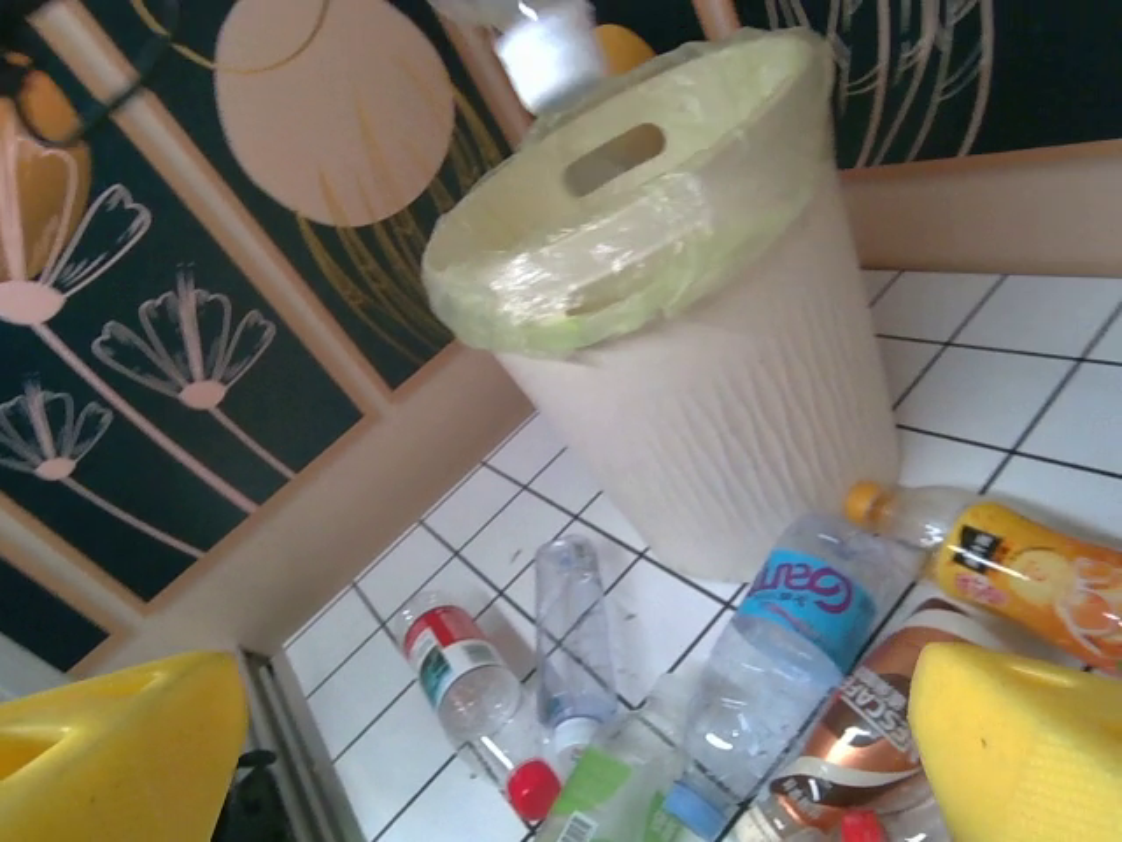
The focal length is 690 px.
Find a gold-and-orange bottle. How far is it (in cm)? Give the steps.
Location: (1054, 583)
Endpoints: (975, 603), (1018, 515)
Size in pixels = sqrt((1018 - 975)^2 + (603 - 515)^2) = 98 px
Real size: about 5.3 cm
Depth = focal length * real size / size in pixels = 690 * 5.3 / 98 = 37.3 cm
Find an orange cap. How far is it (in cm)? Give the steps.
Location: (863, 500)
Endpoints: (852, 520), (872, 481)
Size in pixels = sqrt((872 - 852)^2 + (520 - 481)^2) = 44 px
Real size: about 3.0 cm
Depth = focal length * real size / size in pixels = 690 * 3.0 / 44 = 47.0 cm
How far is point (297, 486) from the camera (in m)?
0.797
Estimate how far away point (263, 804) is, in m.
0.559
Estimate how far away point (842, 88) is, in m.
0.613
